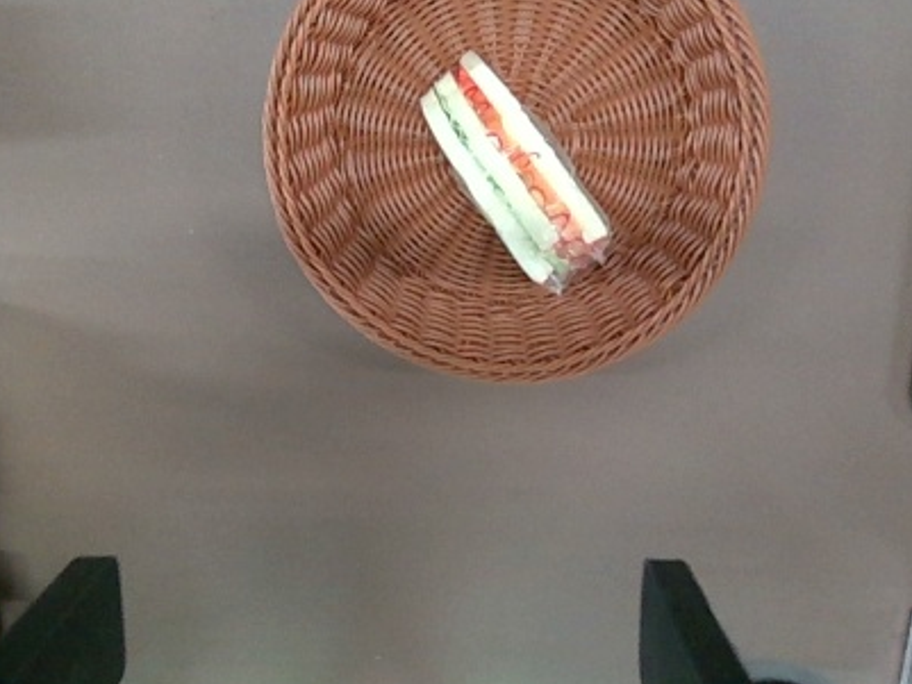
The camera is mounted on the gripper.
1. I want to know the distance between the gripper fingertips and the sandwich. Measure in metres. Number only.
0.340
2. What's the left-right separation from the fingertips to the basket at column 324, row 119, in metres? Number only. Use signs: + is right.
-0.066
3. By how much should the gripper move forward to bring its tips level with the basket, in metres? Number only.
0.401
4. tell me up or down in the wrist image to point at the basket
up
